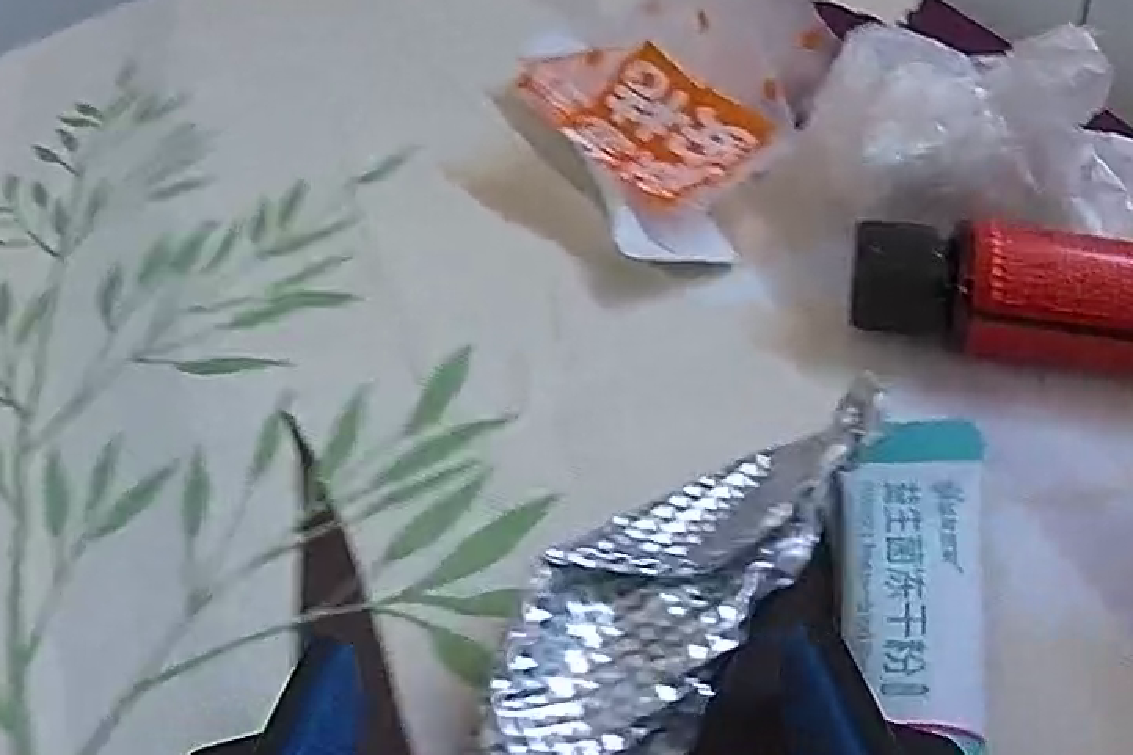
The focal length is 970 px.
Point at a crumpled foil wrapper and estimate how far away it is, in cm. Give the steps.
Location: (636, 634)
Endpoints: (546, 550), (718, 660)
Size in the image = √((718 − 546)² + (660 − 550)²) = 204 px
True size ≈ 2.8 cm
Distance from the camera = focal length × true size ÷ size in the image = 970 × 2.8 ÷ 204 = 13.3 cm
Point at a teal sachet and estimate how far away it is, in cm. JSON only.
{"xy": [918, 587], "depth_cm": 12.7}
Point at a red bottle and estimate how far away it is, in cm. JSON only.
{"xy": [1075, 300], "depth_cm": 14.4}
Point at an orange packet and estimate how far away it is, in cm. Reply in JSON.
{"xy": [652, 132], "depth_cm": 19.1}
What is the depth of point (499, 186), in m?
0.215
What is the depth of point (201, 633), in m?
0.143
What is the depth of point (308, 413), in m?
0.173
